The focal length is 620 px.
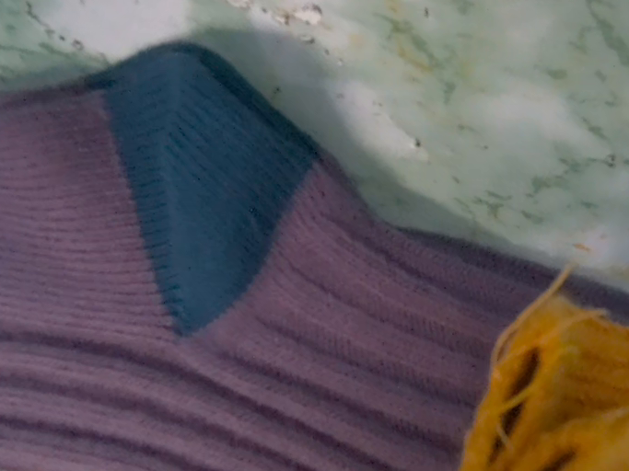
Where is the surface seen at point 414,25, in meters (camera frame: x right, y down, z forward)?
(0.021, -0.039, 0.125)

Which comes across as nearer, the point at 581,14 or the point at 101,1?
the point at 581,14

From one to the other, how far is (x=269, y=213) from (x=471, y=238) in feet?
0.14

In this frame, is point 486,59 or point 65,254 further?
point 65,254

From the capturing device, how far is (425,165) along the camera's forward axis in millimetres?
127

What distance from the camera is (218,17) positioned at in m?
0.14

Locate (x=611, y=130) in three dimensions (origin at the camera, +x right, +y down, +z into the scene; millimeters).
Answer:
(60, -20, 116)

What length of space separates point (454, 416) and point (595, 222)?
4.8 cm

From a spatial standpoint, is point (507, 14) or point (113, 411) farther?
point (113, 411)

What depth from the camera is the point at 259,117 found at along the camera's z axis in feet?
0.44

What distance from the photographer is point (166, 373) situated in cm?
14.1

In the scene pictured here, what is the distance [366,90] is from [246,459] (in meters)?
0.08

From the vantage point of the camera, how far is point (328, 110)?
0.13 meters

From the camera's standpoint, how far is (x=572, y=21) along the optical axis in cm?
11.7

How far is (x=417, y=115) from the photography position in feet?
0.41

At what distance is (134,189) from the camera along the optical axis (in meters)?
0.14

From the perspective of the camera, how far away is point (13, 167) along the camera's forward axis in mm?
146

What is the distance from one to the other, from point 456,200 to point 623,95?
38mm

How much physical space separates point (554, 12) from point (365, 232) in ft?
0.18

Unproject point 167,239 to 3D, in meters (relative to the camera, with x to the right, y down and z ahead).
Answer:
(-0.028, 0.001, 0.136)

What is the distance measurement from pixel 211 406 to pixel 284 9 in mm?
79
